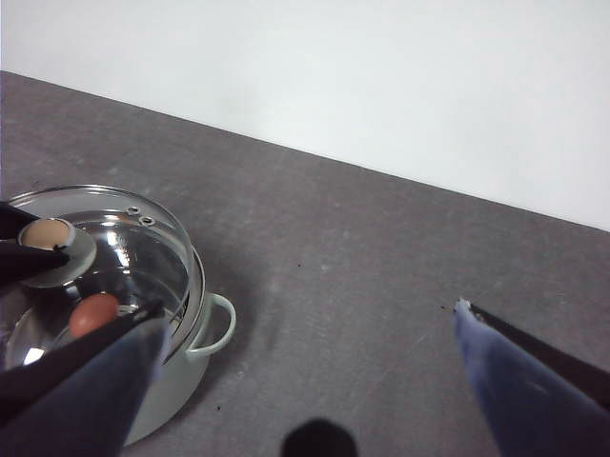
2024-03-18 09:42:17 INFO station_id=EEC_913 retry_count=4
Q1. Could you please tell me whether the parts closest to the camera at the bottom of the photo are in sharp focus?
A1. No, the dark parts closest to the camera at the bottom are blurry.

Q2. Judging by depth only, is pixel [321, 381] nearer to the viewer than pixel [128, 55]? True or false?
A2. True.

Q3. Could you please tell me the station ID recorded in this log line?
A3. The station ID is EEC_913.

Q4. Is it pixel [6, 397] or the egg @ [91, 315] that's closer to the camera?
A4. Pixel [6, 397].

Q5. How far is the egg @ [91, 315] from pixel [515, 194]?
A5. Around 742 millimeters.

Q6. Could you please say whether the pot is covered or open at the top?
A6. The pot is open at the top, as the inside can be seen.

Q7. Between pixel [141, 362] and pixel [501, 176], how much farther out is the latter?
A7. Around 698 millimeters.

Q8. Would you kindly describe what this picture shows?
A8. A pot with a handle and a clear rim sits at the left of a dark grey surface, with rounded reddish-brown and tan objects in it or held over it by a dark gripper, and a plain white area behind.

